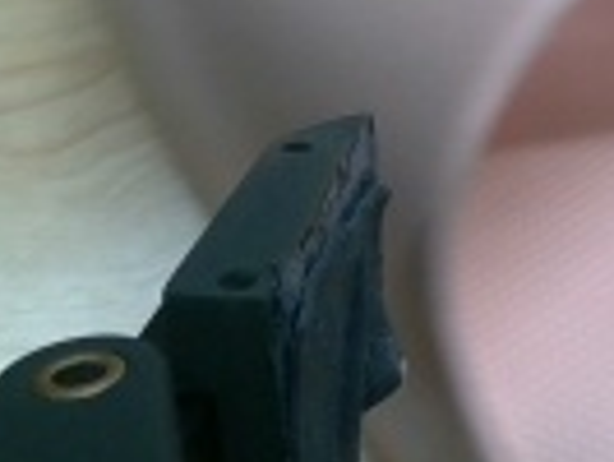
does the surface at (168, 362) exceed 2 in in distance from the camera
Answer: yes
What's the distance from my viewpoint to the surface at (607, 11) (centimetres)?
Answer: 18.4
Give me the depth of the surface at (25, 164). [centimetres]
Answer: 18.5
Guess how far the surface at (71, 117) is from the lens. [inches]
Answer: 7.4
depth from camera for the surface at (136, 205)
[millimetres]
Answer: 182
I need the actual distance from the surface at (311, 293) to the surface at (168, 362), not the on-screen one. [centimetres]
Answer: 1.1
